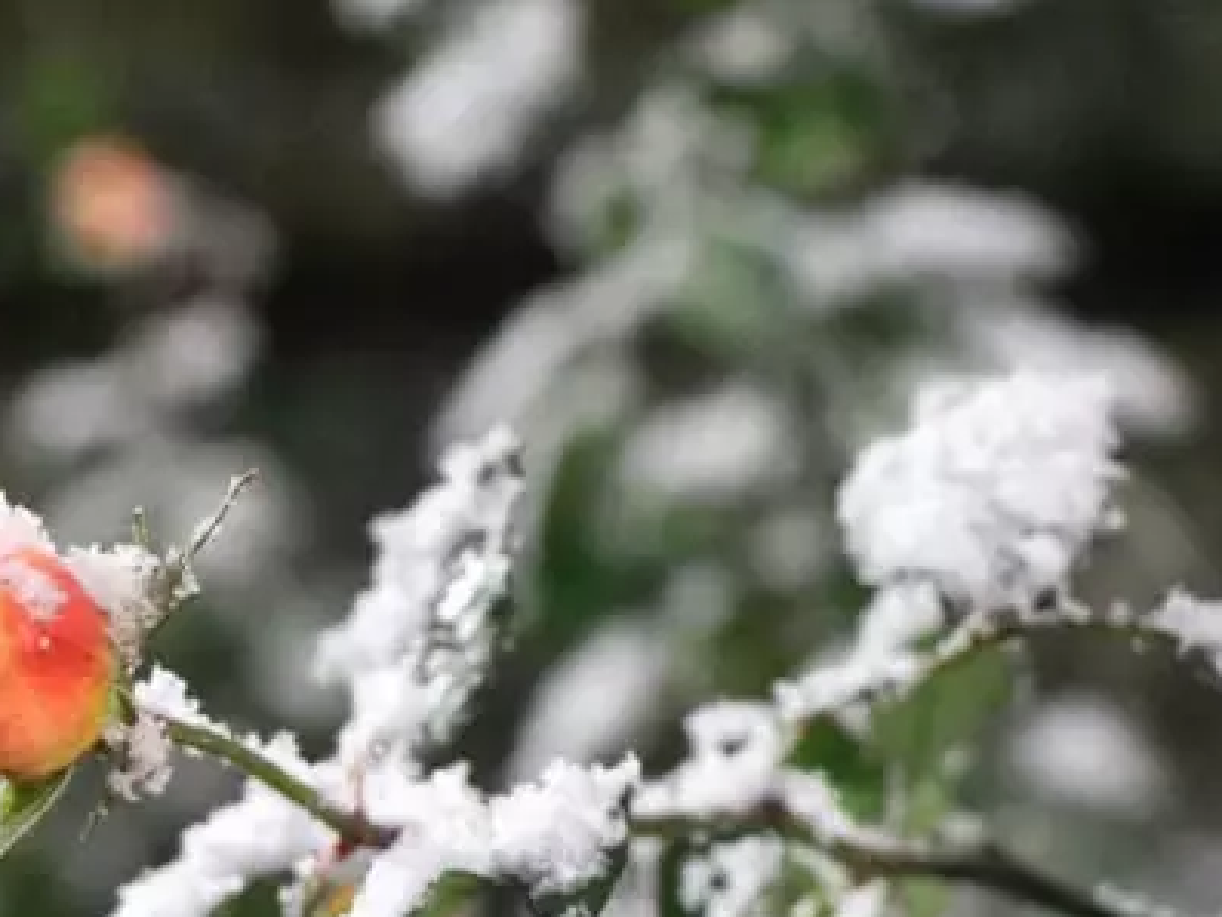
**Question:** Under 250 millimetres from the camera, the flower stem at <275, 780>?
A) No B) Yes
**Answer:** A) No

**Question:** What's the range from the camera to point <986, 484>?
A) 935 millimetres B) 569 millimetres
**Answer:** B) 569 millimetres

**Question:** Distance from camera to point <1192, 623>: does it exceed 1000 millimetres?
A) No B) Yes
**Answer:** A) No

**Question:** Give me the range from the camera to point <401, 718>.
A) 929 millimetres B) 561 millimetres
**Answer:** B) 561 millimetres

